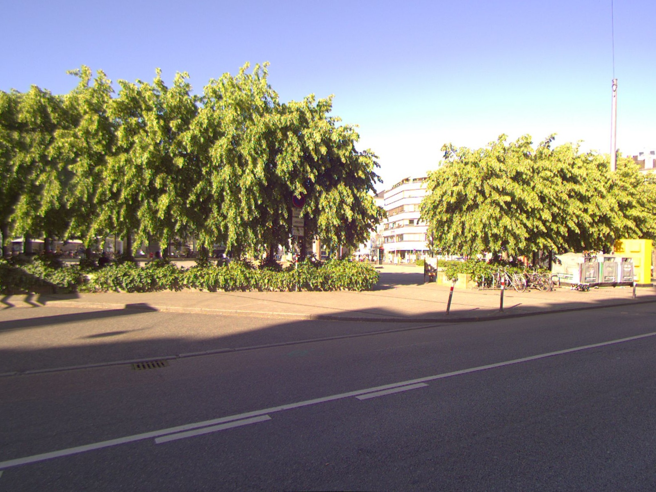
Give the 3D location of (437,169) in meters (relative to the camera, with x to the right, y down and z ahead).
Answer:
(5.30, -3.54, 19.49)

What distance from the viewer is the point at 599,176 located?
69.3 feet

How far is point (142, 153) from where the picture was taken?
12.3 m

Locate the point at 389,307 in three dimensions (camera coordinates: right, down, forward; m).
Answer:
(1.70, 1.64, 11.16)

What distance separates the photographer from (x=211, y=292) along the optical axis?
13.6 meters

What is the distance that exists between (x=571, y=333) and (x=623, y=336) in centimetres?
84

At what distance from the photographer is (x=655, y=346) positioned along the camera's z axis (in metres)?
6.60

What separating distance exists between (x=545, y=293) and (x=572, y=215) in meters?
5.73

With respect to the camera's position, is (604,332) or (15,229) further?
(15,229)

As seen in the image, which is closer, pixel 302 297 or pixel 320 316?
pixel 320 316

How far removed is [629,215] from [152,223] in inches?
961

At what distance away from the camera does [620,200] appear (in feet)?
68.4

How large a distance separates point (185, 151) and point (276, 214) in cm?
511

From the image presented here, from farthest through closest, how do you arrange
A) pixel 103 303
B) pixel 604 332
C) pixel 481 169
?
1. pixel 481 169
2. pixel 103 303
3. pixel 604 332

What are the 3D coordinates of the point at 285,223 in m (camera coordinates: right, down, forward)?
(-1.95, -0.97, 18.36)

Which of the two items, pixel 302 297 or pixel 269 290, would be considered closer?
pixel 302 297

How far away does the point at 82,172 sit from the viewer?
43.5 feet

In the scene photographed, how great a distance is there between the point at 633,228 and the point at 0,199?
2865cm

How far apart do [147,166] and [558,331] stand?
1270 centimetres

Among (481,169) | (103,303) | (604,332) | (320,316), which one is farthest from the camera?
(481,169)

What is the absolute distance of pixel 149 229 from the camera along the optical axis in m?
13.5

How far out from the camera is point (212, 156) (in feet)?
43.8

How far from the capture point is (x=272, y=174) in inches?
574
